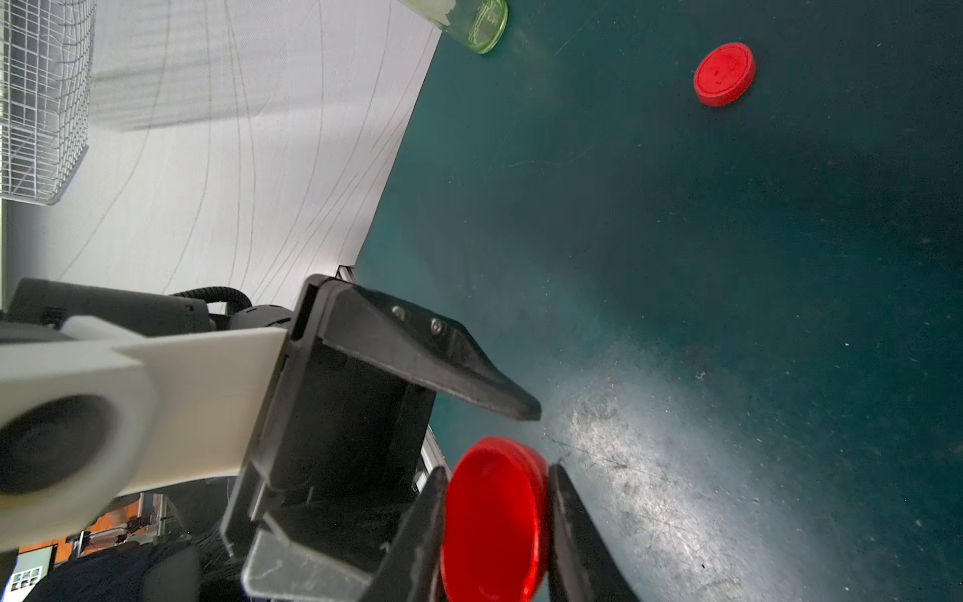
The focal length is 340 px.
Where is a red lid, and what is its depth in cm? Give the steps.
Position in the image: (724, 74)
Endpoints: (712, 51), (737, 99)
Span in pixels = √((737 − 712)² + (99 − 51)²) = 54 px
True span ≈ 3.7 cm
Depth = focal length × true span / span in pixels = 340 × 3.7 / 54 = 23.3 cm
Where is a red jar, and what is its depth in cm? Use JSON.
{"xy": [495, 520], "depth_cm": 8.7}
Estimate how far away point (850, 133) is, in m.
0.188
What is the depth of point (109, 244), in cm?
44.8
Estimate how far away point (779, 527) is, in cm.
18.9
